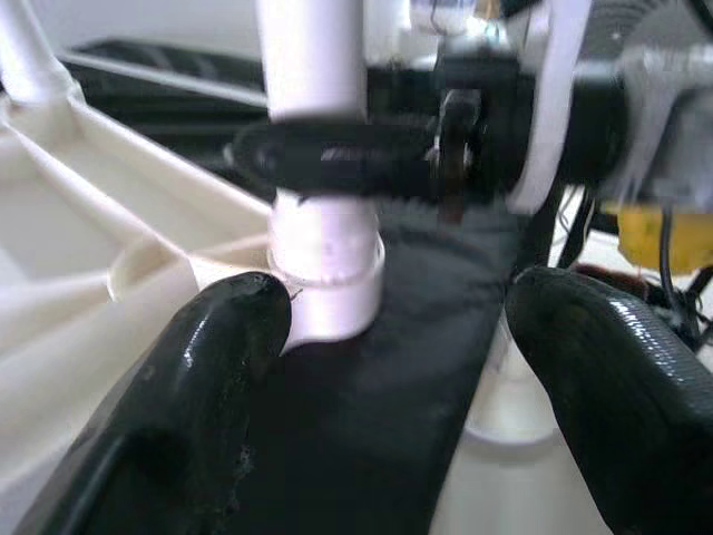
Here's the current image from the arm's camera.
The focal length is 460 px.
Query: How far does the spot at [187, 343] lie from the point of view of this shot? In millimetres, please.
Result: 65 millimetres.
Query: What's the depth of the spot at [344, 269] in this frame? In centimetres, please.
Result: 23 centimetres.
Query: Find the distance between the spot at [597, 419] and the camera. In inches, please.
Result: 3 inches.
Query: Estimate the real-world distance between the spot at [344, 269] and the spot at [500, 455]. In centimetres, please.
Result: 76 centimetres.
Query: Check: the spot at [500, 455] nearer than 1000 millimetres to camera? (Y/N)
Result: Y.
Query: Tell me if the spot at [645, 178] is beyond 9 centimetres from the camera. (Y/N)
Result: Y.
